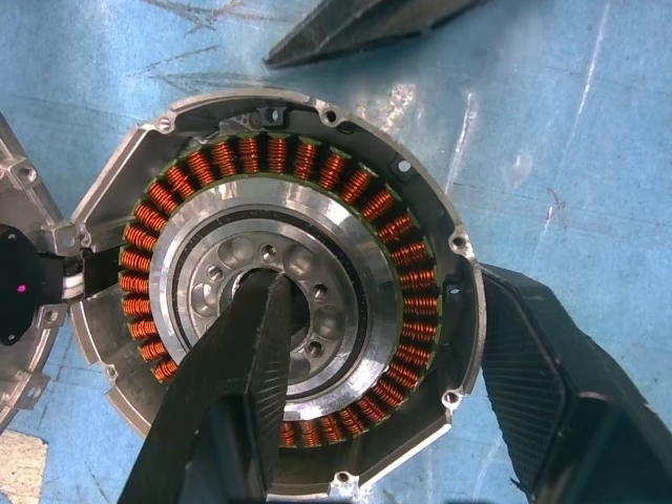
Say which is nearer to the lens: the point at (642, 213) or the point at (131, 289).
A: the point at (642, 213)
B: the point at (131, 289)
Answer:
B
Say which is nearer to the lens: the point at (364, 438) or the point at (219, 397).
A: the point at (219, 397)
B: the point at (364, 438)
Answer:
A
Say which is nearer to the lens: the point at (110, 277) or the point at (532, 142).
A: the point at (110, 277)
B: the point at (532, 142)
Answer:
A
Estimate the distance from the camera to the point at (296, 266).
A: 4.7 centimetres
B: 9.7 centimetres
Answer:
B
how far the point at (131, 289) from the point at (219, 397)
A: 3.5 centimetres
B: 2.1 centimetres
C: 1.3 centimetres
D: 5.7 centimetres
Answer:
D
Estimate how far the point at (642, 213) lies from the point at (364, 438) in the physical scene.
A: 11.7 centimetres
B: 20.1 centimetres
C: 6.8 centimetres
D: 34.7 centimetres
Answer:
A
